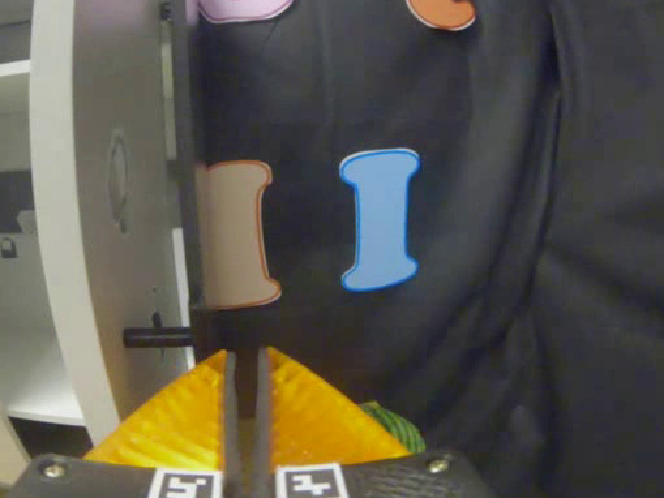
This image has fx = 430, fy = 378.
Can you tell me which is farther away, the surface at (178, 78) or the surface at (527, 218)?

the surface at (527, 218)

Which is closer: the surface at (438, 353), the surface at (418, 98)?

the surface at (418, 98)

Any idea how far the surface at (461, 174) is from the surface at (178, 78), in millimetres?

roughly 641mm

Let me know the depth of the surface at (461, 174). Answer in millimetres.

roughly 820mm

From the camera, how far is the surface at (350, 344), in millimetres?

roughly 939mm

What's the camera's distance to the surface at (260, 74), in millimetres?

roughly 694mm

